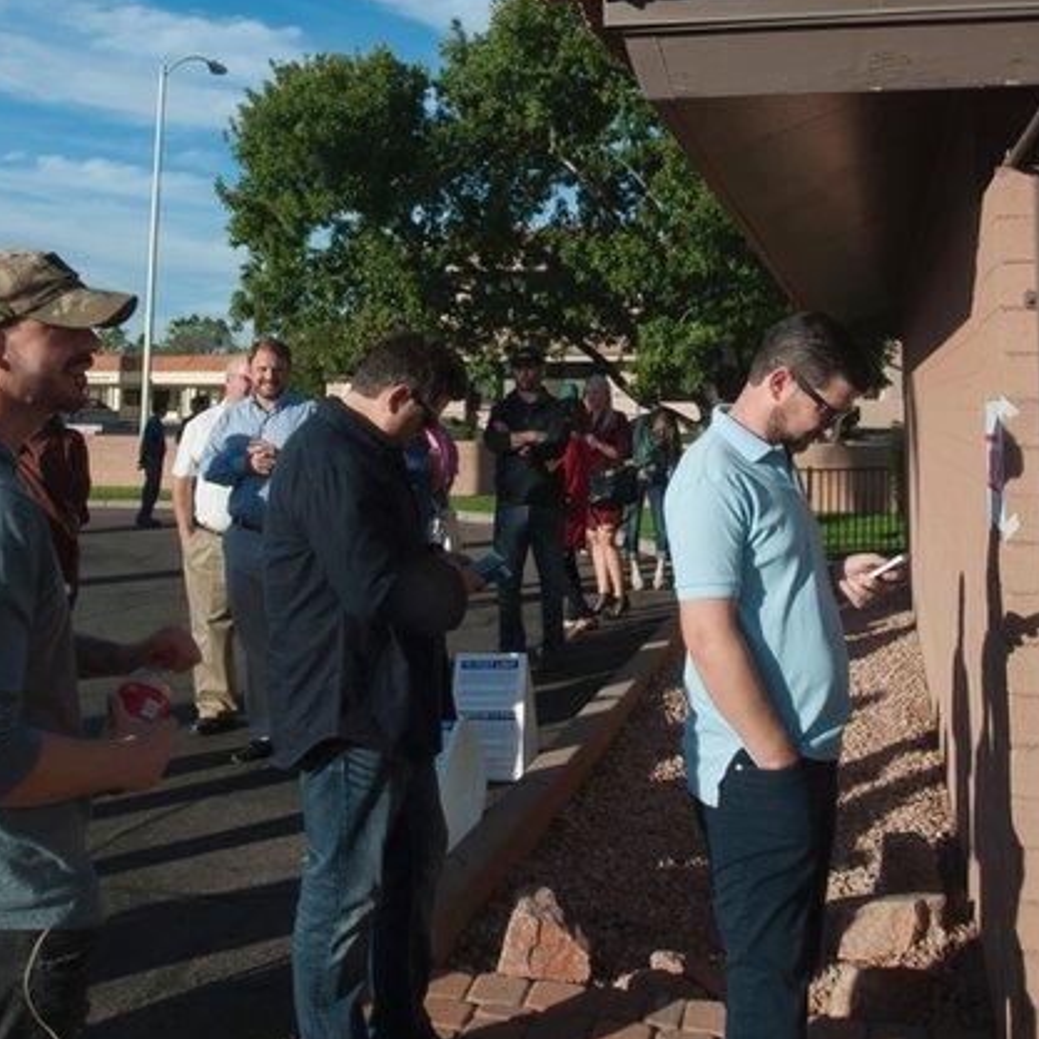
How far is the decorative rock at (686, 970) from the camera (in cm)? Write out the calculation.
Endpoints: (647, 961), (725, 981)
True span ≈ 22.8 cm
Span in the image = √((725 - 647)² + (981 - 961)²) = 81 px
Focal length ≈ 1390 px
Depth = focal length × true span / span in the image = 1390 × 22.8 / 81 = 391.3 cm
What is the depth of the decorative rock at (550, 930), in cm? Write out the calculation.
Endpoints: (544, 886), (544, 980)
True span ≈ 26.6 cm
Span in the image = 980 - 886 = 94 px
Depth = focal length × true span / span in the image = 1390 × 26.6 / 94 = 393.3 cm
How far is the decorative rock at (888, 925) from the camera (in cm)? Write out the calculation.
Endpoints: (842, 930), (940, 929)
True span ≈ 29.8 cm
Span in the image = √((940 - 842)² + (930 - 929)²) = 98 px
Depth = focal length × true span / span in the image = 1390 × 29.8 / 98 = 422.7 cm
